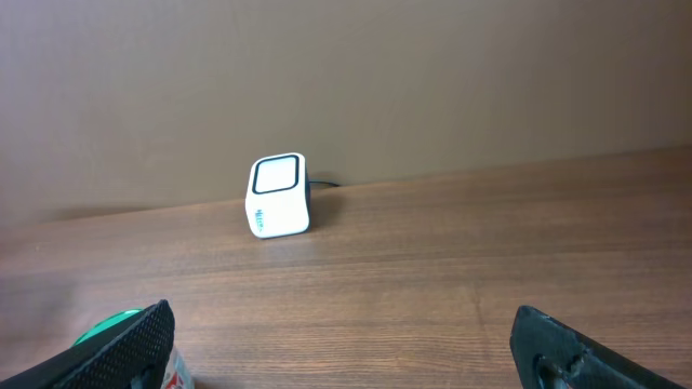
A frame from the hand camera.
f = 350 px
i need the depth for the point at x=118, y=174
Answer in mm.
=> 692 mm
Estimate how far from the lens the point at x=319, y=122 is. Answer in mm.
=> 601 mm
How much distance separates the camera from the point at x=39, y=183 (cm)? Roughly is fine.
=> 72 cm
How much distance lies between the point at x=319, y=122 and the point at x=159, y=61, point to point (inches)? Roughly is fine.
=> 11 in
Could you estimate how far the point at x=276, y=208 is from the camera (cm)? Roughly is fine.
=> 50 cm
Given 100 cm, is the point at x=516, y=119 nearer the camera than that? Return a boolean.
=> true
